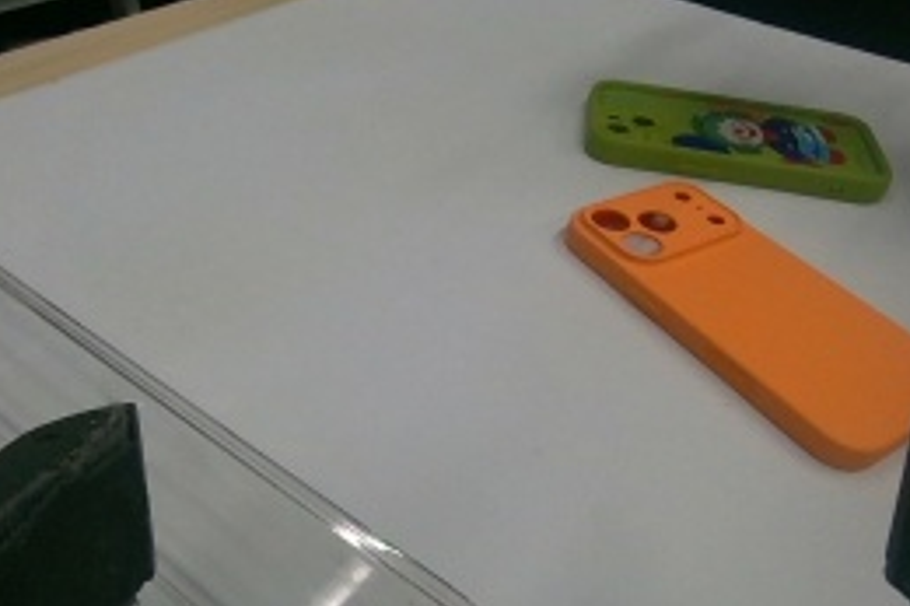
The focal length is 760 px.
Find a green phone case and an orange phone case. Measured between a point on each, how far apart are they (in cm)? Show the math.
Green phone case: at (680, 131), depth ≈ 38.6 cm
Orange phone case: at (820, 359), depth ≈ 26.9 cm
Offset across the image ≈ 12.1 cm
Depth offset = 38.6 - 26.9 = 11.7 cm
Distance = sqrt(offset across the image^2 + depth offset^2) = sqrt(12.1^2 + 11.7^2) = 16.8 cm
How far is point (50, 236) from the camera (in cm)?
30.1
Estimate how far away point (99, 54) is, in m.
0.472
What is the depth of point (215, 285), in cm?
28.8
